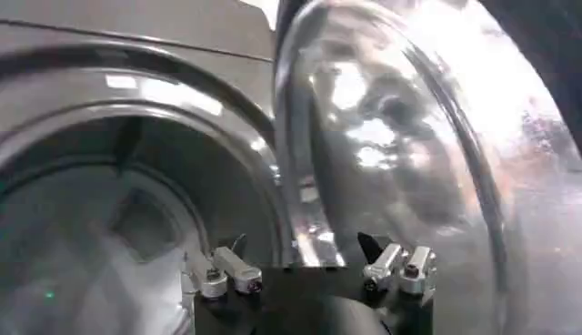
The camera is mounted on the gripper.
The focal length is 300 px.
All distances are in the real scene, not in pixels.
[request] Length of the straight line joining pixel (240, 94) and pixel (205, 118)?
[reply] approx. 3.2 inches
[request] What is the distance between the camera and pixel (256, 96)?
[reply] approx. 21.7 inches
[request] Of pixel (38, 110) and pixel (169, 32), which has the smaller depth?
[reply] pixel (38, 110)
